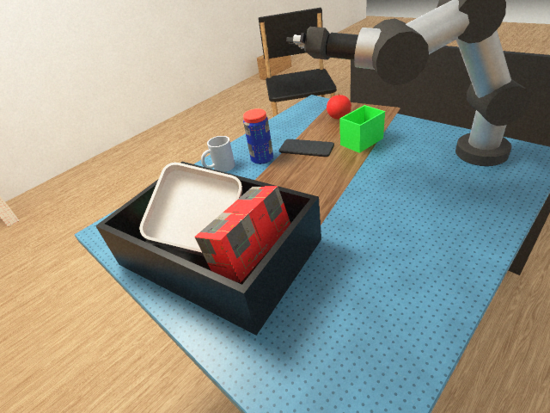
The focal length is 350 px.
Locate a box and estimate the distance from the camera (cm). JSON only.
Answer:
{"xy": [244, 232], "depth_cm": 60.9}

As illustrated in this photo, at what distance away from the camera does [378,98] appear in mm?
1544

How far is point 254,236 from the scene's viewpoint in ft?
2.070

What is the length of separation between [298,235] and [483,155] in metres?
0.560

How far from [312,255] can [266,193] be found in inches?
6.94

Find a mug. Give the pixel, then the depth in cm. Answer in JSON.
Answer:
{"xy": [219, 154], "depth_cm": 100.6}

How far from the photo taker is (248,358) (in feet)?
1.922

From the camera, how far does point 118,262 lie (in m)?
0.791

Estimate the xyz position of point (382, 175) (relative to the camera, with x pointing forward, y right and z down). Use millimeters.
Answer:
(928, 285, -81)

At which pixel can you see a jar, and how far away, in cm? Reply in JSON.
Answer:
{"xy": [258, 136], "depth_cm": 98.6}

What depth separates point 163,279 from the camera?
2.283ft

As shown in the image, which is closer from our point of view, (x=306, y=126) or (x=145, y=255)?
(x=145, y=255)

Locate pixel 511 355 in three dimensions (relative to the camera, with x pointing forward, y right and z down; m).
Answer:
(1.279, 0.861, 0.542)

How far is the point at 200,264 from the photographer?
2.496 ft

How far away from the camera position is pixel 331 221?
2.683 ft

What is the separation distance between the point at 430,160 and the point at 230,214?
24.02 inches

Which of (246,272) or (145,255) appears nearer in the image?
(246,272)

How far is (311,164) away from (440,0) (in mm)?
482

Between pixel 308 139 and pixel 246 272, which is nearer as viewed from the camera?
pixel 246 272

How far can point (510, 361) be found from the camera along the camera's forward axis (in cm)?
126.4

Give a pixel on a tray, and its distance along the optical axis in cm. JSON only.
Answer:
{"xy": [186, 205], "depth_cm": 73.8}
